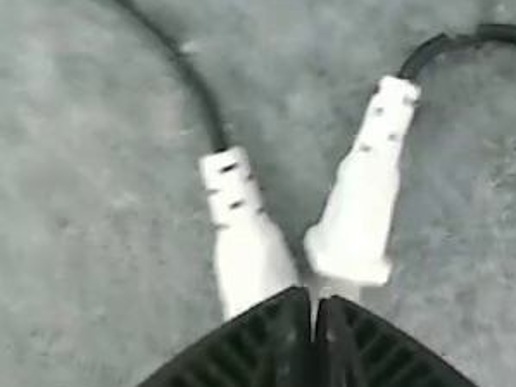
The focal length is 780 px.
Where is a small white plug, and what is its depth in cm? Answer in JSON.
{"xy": [346, 242], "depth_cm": 14.8}
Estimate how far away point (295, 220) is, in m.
0.166
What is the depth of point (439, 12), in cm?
14.9
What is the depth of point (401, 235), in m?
0.168
